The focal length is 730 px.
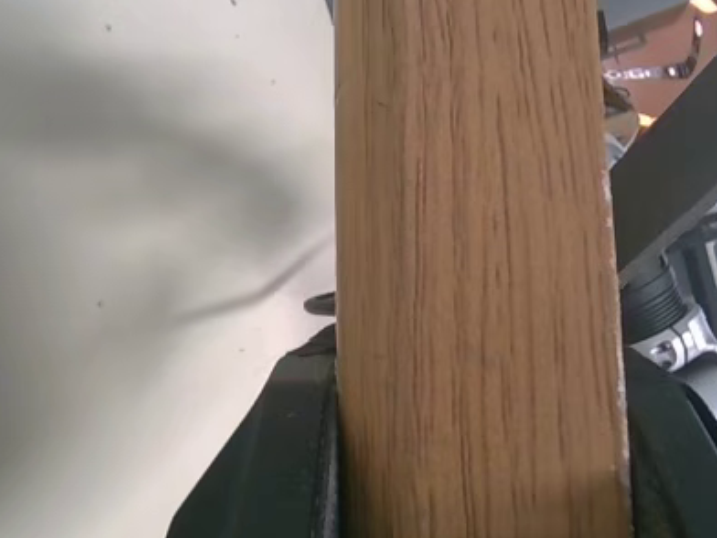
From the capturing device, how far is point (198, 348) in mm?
285

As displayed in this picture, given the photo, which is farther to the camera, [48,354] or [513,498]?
[48,354]

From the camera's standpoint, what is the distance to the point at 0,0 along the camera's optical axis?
237 millimetres

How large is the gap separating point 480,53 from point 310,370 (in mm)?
40

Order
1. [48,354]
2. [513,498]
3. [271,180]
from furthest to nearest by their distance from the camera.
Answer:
[271,180], [48,354], [513,498]

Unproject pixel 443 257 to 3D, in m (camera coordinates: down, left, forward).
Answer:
(-0.001, -0.009, 0.073)

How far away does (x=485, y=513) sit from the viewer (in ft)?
0.214

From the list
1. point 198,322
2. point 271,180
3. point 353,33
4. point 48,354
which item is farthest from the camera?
point 271,180

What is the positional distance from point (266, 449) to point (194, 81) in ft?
0.990

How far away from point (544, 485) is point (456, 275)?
2.2 cm

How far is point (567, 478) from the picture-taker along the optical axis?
65 millimetres

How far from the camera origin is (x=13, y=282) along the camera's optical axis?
0.209 metres

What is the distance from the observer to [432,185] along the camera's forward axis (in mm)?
75

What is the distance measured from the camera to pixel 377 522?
6.8cm

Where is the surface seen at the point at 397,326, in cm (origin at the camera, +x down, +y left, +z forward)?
(0.6, -0.4, 7.1)

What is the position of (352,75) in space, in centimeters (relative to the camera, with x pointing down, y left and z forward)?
(-2.3, 0.1, 8.7)

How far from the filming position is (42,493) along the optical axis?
0.197m

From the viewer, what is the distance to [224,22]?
0.397 m

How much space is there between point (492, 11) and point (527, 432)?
46mm

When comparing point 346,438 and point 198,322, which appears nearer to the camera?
point 346,438

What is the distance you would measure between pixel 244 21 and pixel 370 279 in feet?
1.253

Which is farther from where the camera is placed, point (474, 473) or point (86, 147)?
point (86, 147)
